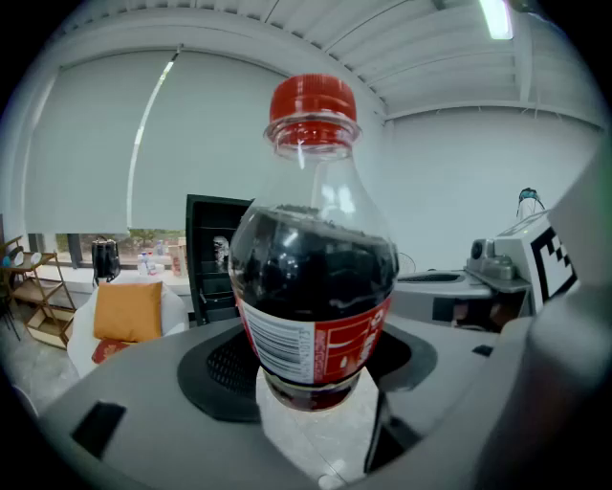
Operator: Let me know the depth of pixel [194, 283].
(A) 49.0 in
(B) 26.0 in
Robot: B
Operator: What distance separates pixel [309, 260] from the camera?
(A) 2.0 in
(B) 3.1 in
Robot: A
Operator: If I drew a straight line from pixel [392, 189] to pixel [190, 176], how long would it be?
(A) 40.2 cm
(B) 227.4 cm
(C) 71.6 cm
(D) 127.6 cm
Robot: B
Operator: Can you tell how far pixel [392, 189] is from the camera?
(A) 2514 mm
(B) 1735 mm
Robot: B
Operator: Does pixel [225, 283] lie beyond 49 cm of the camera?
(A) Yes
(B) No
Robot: A
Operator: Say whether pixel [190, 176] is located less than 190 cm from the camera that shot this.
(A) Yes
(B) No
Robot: A
